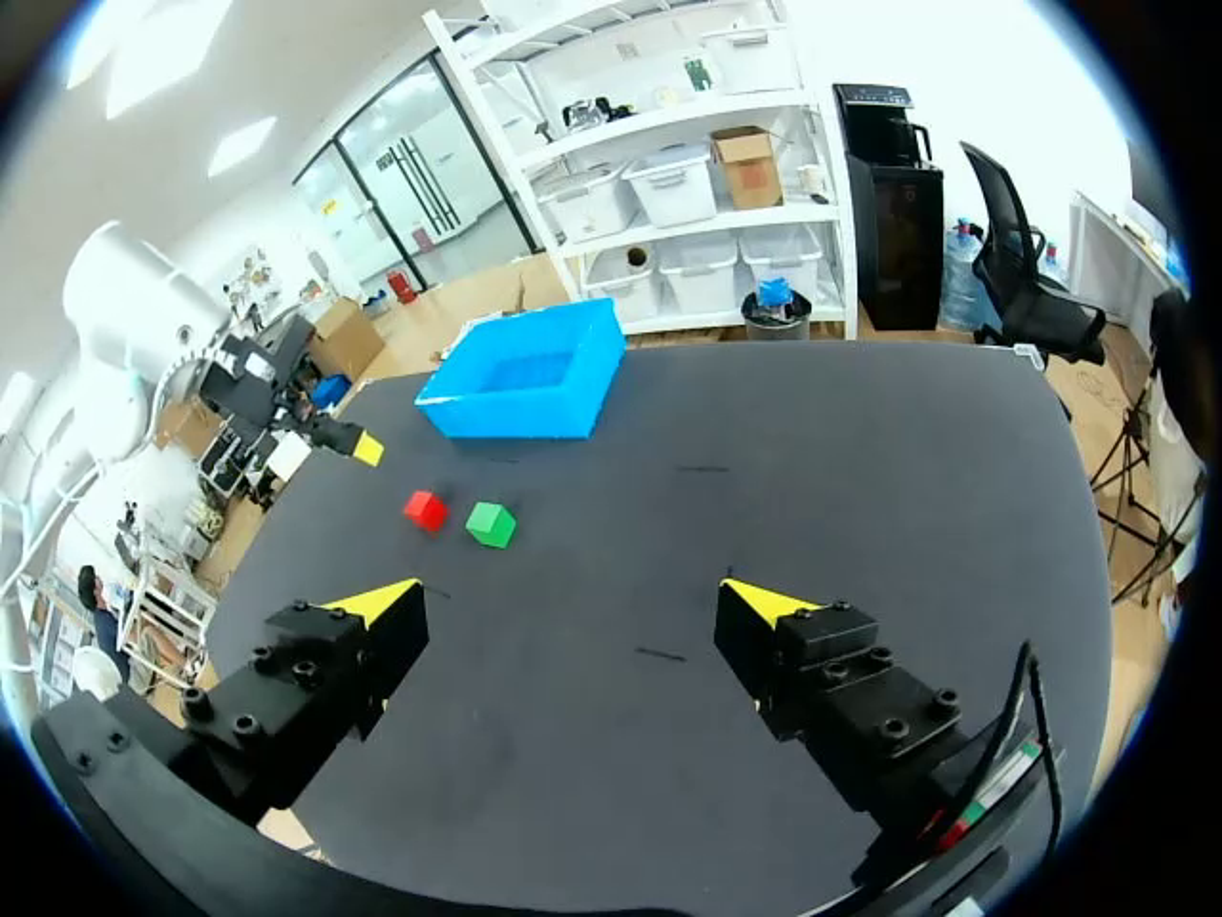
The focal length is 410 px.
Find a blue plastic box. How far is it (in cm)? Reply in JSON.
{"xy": [527, 377], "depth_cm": 53.7}
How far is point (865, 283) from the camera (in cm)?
129.8
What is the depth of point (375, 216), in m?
3.41
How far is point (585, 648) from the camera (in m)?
0.27
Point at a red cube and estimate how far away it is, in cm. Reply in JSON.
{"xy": [426, 511], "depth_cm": 40.2}
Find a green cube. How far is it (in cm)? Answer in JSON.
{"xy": [489, 524], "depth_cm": 34.9}
